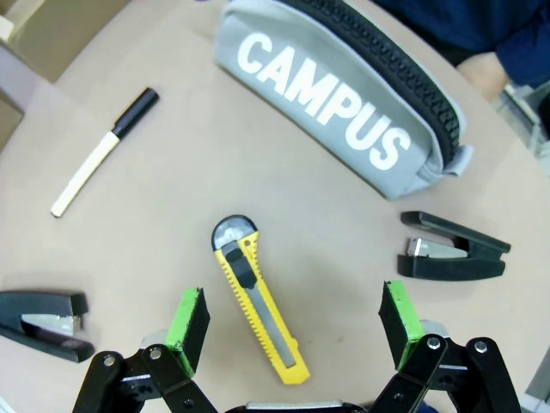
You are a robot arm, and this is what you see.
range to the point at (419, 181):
235 millimeters
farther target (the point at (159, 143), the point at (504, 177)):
The point at (504, 177)
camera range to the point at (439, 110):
194 millimeters
